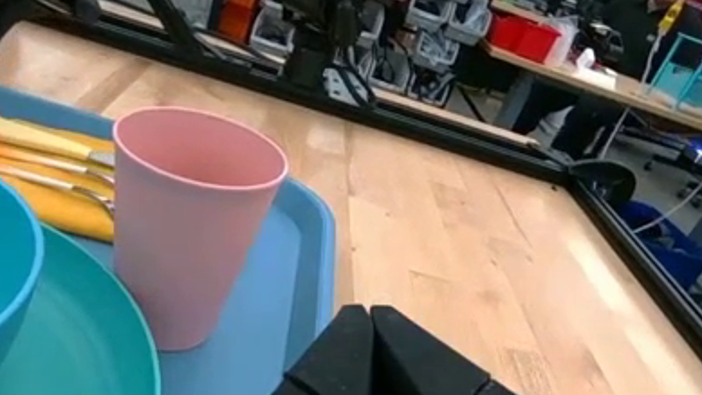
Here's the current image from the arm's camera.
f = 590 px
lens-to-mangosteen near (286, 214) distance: No mangosteen in view
proximity winner the spot at (152, 186) vs the spot at (246, 379): The spot at (152, 186)
distance between the spot at (356, 267) and the table near (486, 244): 0.168 m
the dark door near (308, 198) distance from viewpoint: Not found
